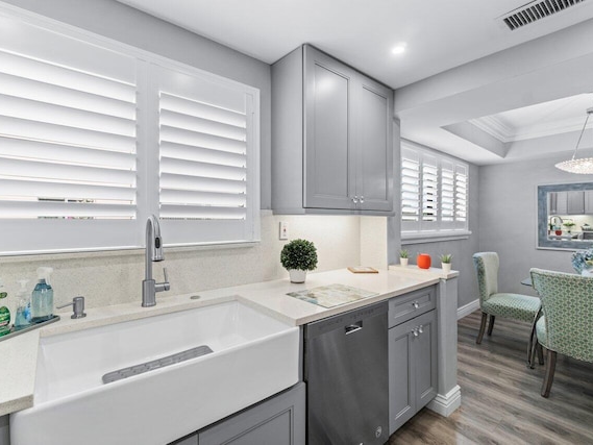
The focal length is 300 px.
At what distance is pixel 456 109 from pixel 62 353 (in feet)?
9.49

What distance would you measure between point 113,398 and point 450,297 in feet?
7.16

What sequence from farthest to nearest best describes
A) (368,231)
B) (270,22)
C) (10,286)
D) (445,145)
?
(445,145) → (368,231) → (270,22) → (10,286)

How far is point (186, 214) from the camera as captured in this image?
1.63 meters

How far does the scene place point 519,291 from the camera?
4500 mm

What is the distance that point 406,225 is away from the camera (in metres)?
3.32

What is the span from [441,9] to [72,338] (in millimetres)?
2314

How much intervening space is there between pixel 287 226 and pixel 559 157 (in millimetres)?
4218

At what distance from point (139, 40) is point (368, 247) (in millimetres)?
2192

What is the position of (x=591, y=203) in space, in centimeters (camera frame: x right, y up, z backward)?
(384, 24, -398)

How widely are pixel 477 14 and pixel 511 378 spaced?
110 inches

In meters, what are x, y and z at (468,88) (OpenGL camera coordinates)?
(1.16, 0.91, -2.04)

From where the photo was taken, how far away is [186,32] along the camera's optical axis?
1660 millimetres

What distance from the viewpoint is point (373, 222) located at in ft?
8.70

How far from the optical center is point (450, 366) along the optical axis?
7.26 feet

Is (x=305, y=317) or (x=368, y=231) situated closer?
(x=305, y=317)

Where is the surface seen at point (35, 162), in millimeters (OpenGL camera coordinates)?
(-1090, 253, -1204)

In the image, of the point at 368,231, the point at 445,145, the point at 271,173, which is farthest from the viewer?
the point at 445,145

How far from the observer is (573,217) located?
13.5ft

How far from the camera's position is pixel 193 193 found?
1.65 metres

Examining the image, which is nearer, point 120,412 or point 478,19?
point 120,412

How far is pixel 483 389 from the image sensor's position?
2.45 meters

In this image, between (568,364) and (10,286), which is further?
(568,364)
